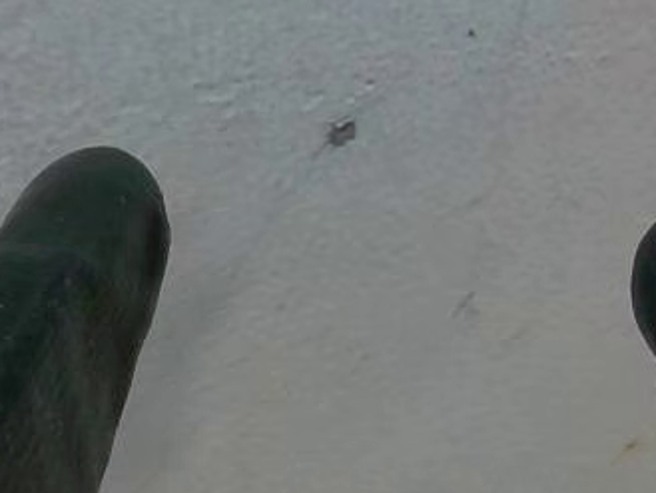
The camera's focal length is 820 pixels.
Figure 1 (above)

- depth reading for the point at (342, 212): 8.3 in
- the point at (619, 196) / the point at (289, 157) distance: 4.6 in
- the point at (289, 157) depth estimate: 7.7 in
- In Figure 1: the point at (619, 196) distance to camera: 9.9 in
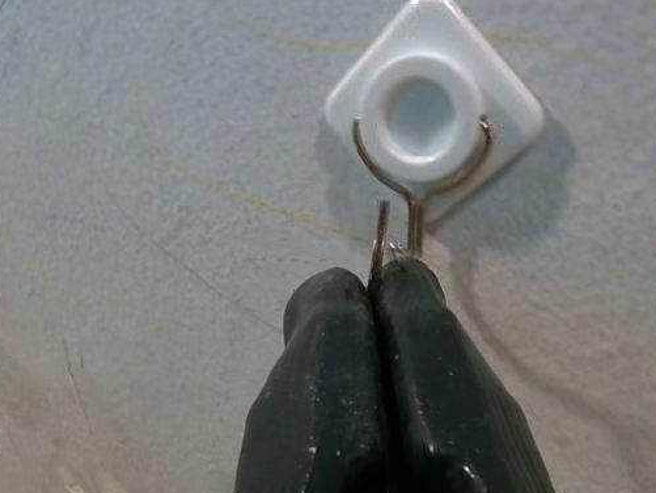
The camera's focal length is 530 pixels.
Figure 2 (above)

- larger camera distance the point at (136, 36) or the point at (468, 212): The point at (136, 36)
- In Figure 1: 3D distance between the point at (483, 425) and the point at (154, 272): 8.2 in
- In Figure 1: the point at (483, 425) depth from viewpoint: 11.2 in
